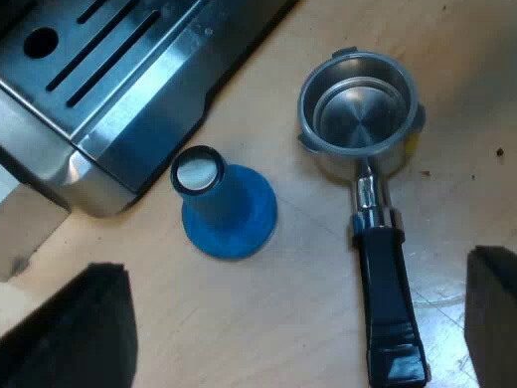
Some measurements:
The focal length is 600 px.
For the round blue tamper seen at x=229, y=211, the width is 4.8 cm.
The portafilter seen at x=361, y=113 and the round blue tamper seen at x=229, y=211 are 8.7 cm apart.
